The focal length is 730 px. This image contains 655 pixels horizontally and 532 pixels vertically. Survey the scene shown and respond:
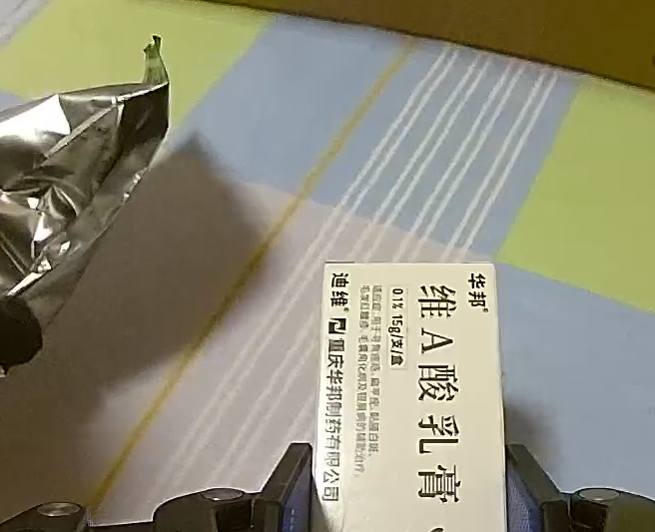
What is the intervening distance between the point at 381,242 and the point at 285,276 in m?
0.040

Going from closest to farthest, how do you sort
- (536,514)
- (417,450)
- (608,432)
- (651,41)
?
(536,514)
(417,450)
(608,432)
(651,41)

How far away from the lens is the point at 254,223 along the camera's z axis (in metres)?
0.306

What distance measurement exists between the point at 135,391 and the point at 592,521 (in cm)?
21.1

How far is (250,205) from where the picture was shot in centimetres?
31.3

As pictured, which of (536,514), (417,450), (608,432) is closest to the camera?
(536,514)

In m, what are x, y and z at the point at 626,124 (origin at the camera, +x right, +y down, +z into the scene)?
(0.129, -0.063, 0.303)

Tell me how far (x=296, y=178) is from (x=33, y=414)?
146 mm

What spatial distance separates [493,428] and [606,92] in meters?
0.244

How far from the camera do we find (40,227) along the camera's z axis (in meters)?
0.217

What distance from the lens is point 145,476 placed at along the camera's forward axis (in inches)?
9.88

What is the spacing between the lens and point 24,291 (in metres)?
0.214

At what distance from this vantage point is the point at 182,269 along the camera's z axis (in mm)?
299

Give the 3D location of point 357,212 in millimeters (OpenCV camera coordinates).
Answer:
(12, -22, 300)

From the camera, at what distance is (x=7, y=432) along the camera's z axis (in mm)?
270

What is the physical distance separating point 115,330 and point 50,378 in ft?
0.109

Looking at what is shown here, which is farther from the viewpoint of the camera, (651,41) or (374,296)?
(651,41)

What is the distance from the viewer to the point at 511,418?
24.1cm

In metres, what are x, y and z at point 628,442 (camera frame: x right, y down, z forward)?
(0.099, 0.059, 0.228)

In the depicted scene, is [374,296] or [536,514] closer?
[536,514]

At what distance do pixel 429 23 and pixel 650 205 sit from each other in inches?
5.47

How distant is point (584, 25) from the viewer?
30.0cm
